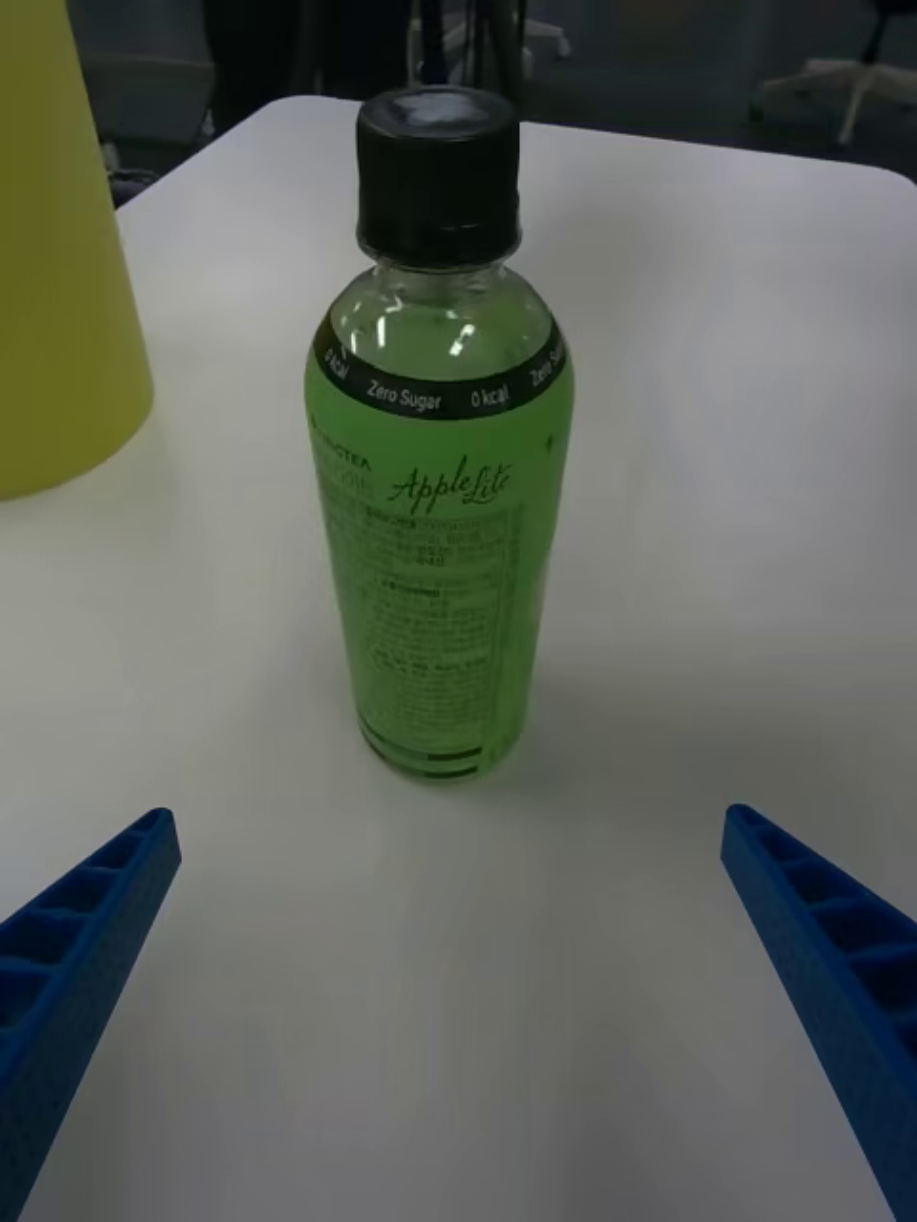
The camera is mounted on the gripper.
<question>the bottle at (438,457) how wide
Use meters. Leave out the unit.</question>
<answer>0.057</answer>
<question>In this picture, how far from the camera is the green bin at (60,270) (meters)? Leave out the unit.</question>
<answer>0.320</answer>
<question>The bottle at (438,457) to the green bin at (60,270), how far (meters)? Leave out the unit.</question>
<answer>0.261</answer>
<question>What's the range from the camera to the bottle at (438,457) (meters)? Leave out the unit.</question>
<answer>0.155</answer>
